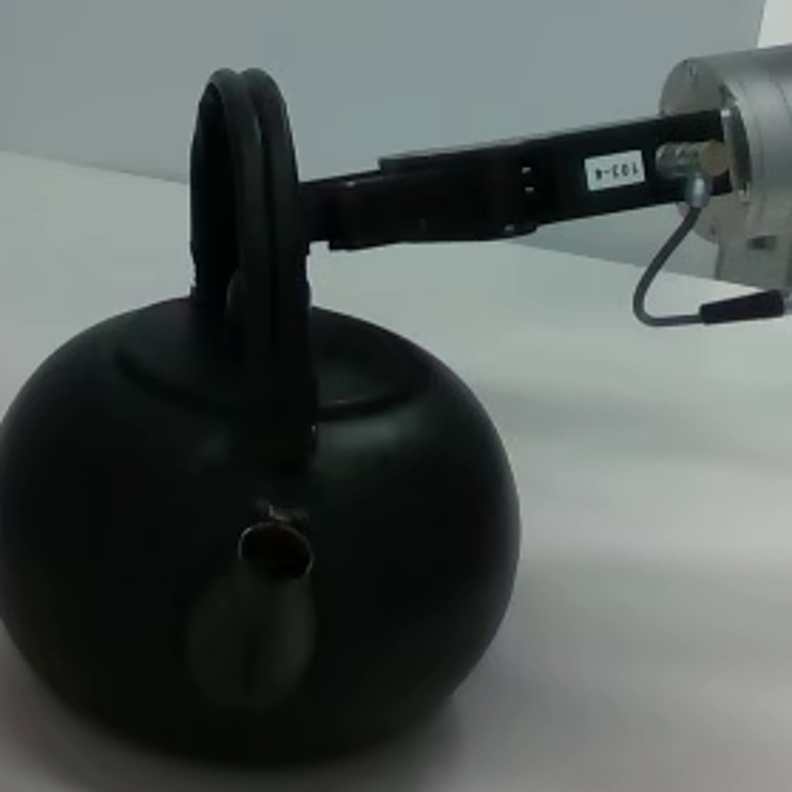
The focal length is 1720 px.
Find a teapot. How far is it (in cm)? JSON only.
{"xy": [239, 520], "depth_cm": 36.0}
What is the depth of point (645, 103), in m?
0.798
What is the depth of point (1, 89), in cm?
87.8
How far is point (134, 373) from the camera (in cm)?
38.9
